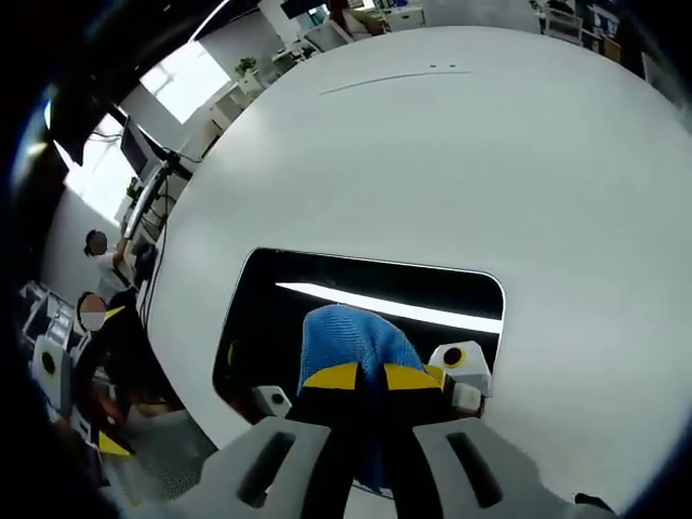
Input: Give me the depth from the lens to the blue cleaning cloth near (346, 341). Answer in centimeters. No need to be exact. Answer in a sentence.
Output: The depth of the blue cleaning cloth near (346, 341) is 11 cm.
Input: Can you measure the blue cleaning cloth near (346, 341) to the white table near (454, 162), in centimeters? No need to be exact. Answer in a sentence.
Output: distance from the blue cleaning cloth near (346, 341) to the white table near (454, 162) is roughly 17 cm
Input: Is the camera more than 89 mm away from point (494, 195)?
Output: Yes
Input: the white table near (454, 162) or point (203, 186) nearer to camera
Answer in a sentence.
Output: Of the white table near (454, 162) and point (203, 186), the shallower in depth is the white table near (454, 162).
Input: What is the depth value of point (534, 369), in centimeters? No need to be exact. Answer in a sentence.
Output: Looking through the camera, point (534, 369) is about 9 cm away.
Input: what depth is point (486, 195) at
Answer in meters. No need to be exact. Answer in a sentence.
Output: The estimated depth of point (486, 195) from the camera is 0.15 m.
